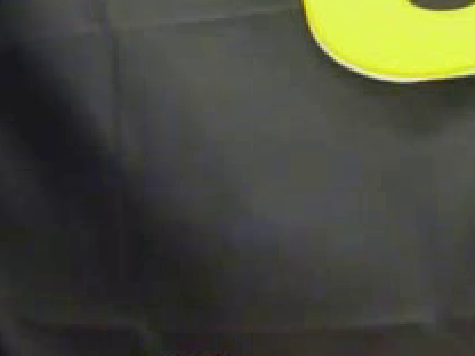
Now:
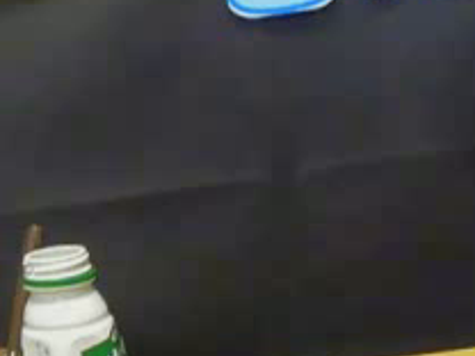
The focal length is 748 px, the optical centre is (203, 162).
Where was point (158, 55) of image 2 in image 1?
out of view
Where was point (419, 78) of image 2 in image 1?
out of view
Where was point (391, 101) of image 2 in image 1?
out of view
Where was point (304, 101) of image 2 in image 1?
out of view
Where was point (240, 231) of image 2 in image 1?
out of view
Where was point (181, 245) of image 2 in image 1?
out of view
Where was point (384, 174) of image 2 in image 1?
out of view
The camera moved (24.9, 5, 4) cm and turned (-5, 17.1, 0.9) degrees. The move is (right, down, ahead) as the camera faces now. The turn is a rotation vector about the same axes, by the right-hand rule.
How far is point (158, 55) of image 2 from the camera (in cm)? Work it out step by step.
In image 1: out of view, so can't triangulate
Depth by eye: about 72.0 cm
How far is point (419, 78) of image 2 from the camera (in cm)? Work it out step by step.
In image 1: out of view, so can't triangulate
Depth by eye: about 69.7 cm
